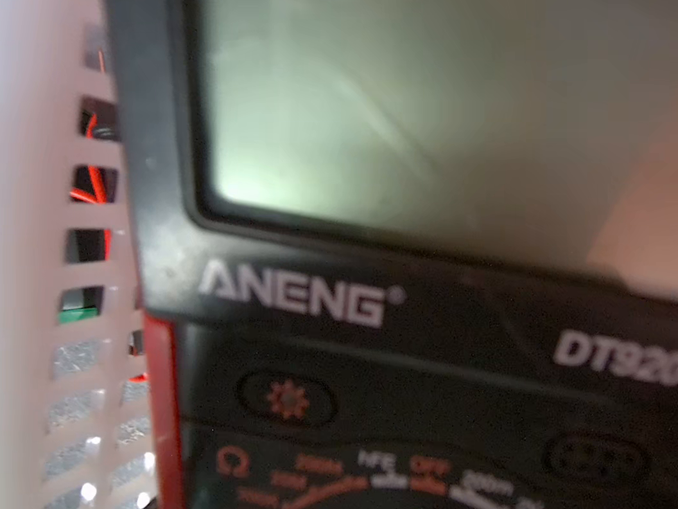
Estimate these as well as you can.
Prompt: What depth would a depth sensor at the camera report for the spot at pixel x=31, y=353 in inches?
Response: 3.6 inches.

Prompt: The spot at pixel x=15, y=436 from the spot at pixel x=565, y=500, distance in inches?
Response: 4.0 inches.

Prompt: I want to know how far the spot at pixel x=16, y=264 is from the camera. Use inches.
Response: 3.4 inches.

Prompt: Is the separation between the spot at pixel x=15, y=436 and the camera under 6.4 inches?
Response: Yes.

